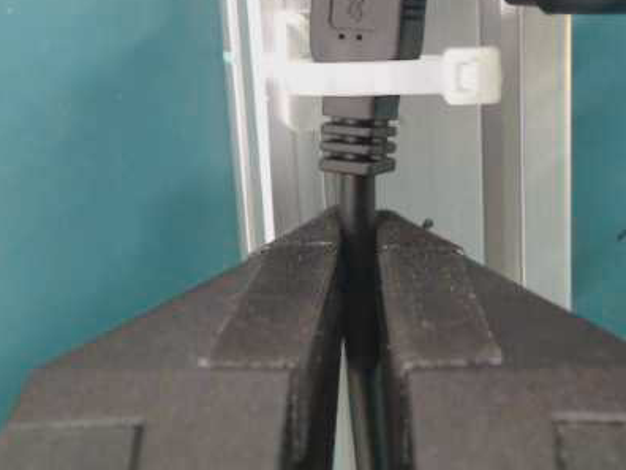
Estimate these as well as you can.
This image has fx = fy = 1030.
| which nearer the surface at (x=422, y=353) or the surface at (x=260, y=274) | surface at (x=422, y=353) |
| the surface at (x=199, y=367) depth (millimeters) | 95 |
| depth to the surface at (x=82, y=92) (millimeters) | 194 |
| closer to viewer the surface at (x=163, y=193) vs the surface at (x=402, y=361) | surface at (x=402, y=361) |
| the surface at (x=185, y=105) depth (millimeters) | 199 |
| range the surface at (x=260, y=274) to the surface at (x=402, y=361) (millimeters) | 29 |
